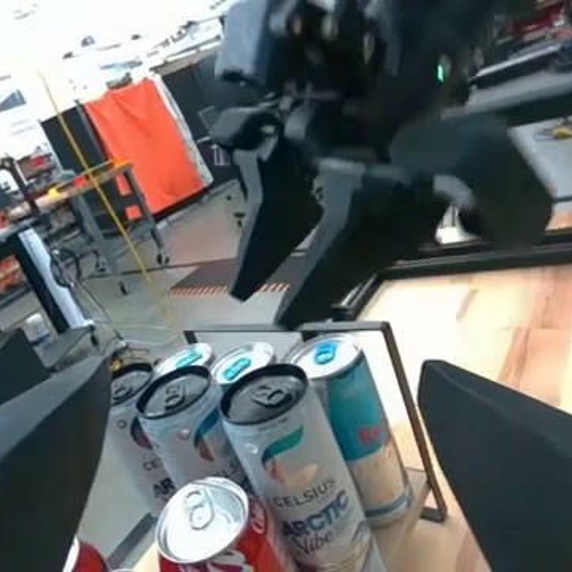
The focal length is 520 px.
Quick one: gripper-relative move to the tall can at 272,412, all three components in mm? Use a full sentence. -> The hand-frame displacement from the fingertips to the tall can at 272,412 is 19mm to the right, 106mm down and 149mm forward.
Is the canned beverage at 131,378 less than 200mm from where the fingers end? True or false? -> false
